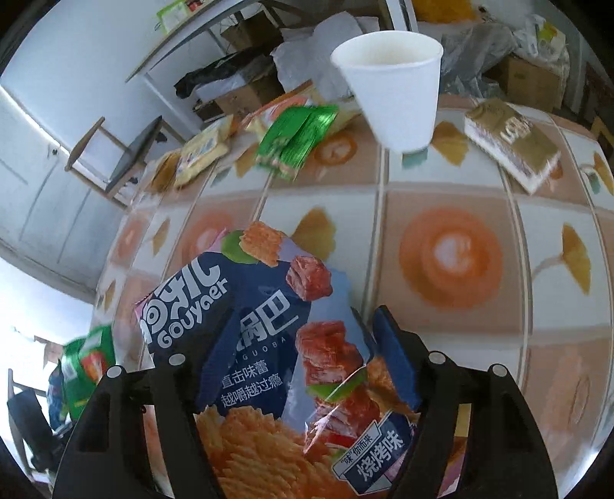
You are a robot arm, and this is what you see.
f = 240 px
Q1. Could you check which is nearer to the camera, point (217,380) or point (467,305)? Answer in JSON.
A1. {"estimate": "point (217,380)"}

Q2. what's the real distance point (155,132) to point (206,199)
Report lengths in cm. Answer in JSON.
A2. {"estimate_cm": 105.5}

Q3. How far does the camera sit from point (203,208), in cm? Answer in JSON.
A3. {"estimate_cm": 24.1}

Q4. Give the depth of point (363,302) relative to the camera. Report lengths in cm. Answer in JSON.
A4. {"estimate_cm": 13.6}

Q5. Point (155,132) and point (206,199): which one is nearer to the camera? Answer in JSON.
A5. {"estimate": "point (206,199)"}

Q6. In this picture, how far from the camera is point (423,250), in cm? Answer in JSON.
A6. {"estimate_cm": 13.4}

